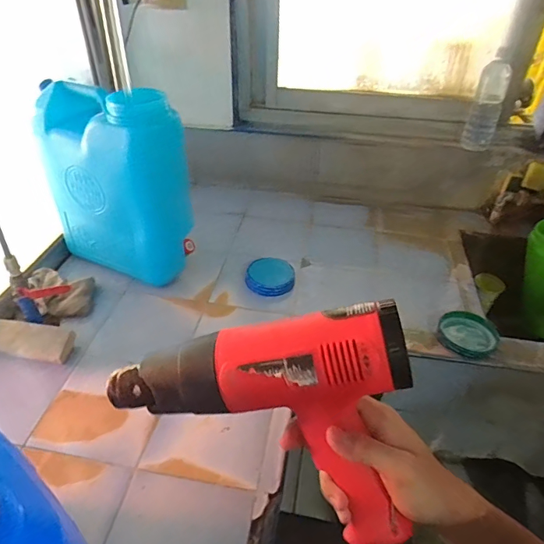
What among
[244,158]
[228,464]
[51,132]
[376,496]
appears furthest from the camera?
[244,158]

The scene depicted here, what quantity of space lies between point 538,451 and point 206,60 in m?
1.35

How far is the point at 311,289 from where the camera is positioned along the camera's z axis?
105.0 cm

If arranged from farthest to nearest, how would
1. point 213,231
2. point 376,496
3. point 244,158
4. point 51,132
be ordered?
point 244,158 > point 213,231 > point 51,132 > point 376,496

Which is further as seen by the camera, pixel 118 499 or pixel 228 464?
pixel 228 464

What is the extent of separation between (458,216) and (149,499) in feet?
3.67

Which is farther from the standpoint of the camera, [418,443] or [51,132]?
[51,132]

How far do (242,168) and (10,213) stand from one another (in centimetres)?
67.7

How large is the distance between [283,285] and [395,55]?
2.873ft

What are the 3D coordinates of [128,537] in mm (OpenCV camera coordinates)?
(-204, 376, 621)

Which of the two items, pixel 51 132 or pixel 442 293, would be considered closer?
pixel 51 132

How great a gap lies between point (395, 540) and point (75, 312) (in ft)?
2.75

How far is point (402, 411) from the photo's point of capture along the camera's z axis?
3.510ft

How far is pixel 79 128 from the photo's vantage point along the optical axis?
0.89 metres

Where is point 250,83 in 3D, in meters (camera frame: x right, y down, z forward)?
(-0.064, -0.566, 1.313)

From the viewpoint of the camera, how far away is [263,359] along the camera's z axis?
0.33 metres

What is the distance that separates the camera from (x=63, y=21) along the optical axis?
1.06m

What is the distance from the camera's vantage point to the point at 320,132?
4.628 feet

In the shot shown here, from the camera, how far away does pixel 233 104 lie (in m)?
1.33

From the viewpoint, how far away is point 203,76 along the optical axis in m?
1.28

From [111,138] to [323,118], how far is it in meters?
0.76

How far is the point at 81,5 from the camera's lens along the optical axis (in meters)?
1.08

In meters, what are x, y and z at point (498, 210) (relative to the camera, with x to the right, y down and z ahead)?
(0.703, -0.192, 1.361)
